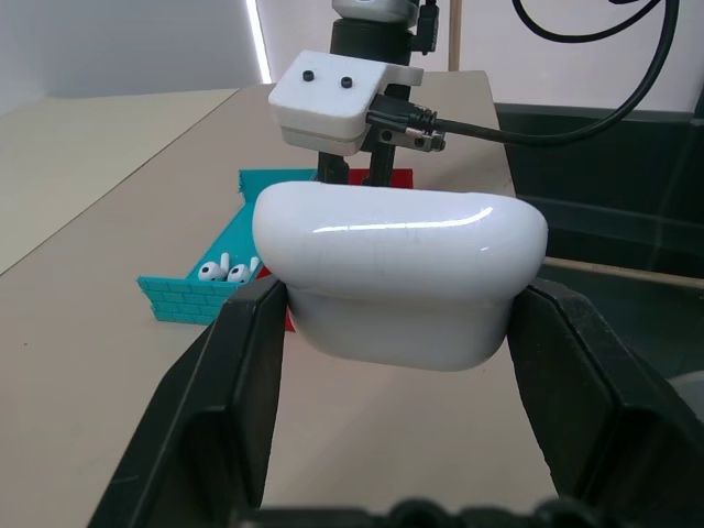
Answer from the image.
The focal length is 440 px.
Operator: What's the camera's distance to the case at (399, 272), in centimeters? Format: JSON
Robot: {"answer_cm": 7.9}
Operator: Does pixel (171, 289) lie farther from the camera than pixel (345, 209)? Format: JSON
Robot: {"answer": true}
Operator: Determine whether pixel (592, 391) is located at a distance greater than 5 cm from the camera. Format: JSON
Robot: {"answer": true}
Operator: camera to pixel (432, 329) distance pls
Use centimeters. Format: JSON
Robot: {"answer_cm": 9.3}
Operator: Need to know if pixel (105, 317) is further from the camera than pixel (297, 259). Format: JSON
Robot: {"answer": true}
